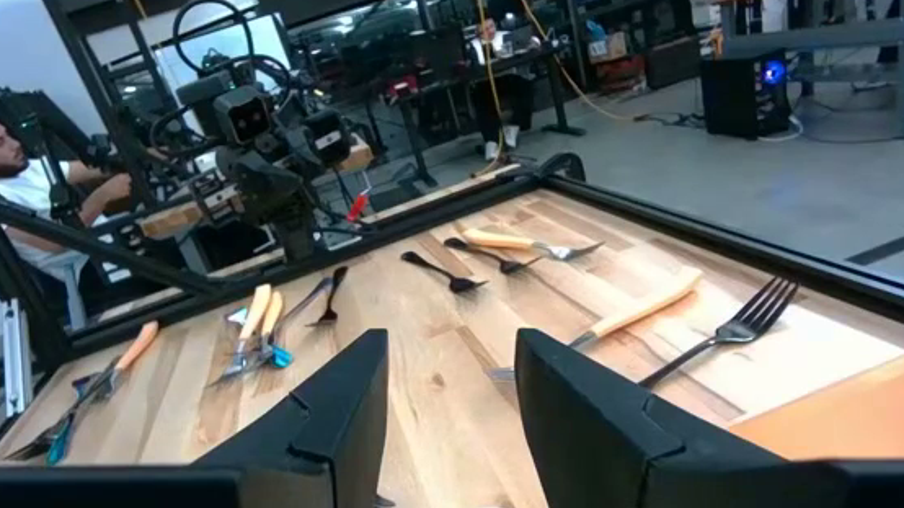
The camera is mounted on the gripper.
Q: How far must you still advance to be level with the dark fork at x=744, y=329, in centimetres? Round it.
A: ~21cm
Q: What lateral correction lines the TCP up with the dark fork at x=744, y=329, in centimetres? Round it.
A: 20cm to the right
